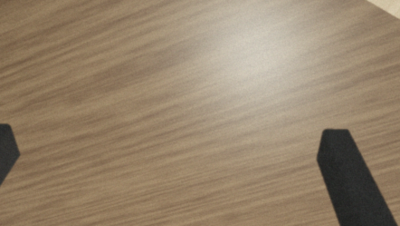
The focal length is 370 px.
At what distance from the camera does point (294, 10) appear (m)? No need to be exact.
0.24m

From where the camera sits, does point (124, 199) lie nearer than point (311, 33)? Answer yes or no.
No

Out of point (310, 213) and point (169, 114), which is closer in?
Point (169, 114)

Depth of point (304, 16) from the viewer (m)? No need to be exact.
0.24m

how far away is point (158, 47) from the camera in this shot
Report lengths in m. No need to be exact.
0.26m

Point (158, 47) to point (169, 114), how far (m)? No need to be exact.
0.06m

